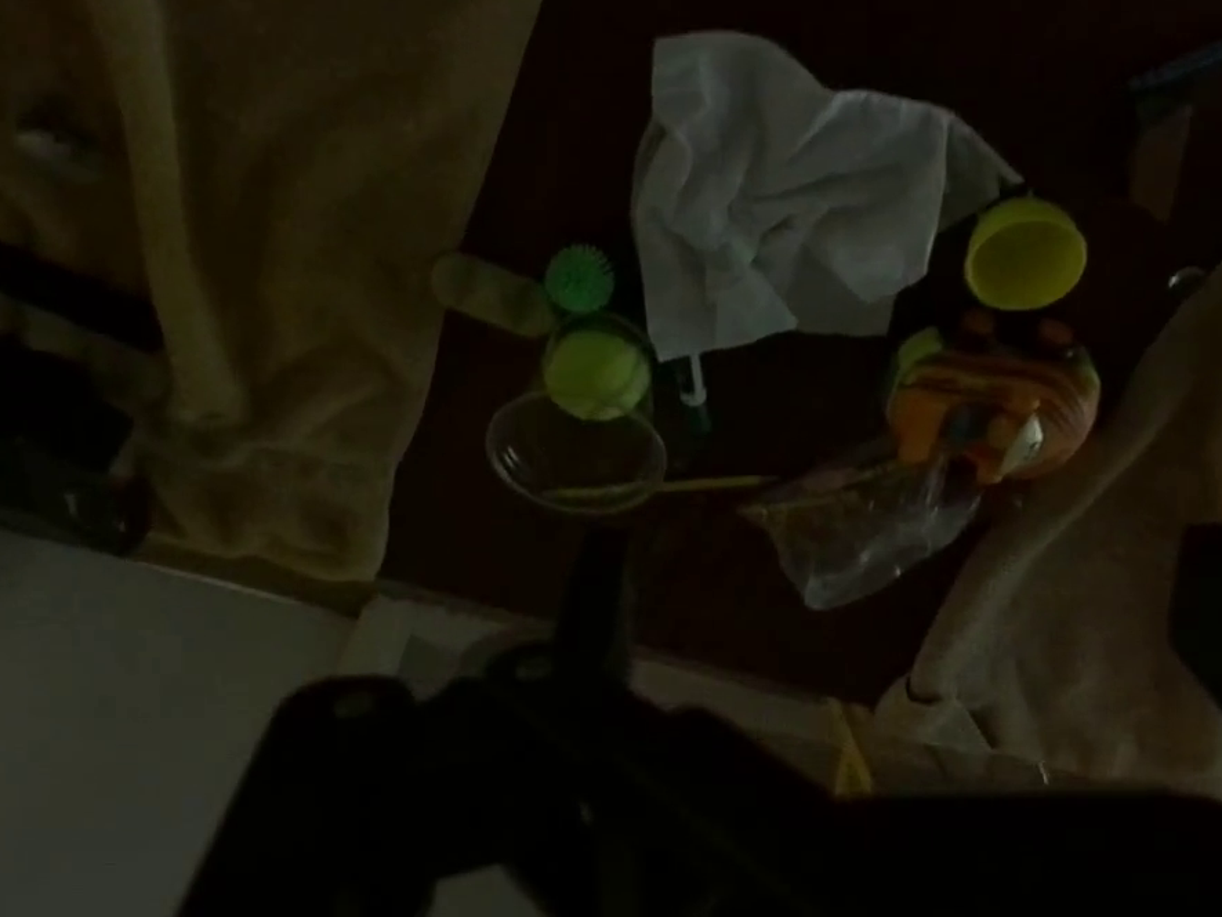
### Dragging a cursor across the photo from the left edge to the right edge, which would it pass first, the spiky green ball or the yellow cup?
the spiky green ball

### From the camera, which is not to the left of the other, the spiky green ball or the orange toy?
the orange toy

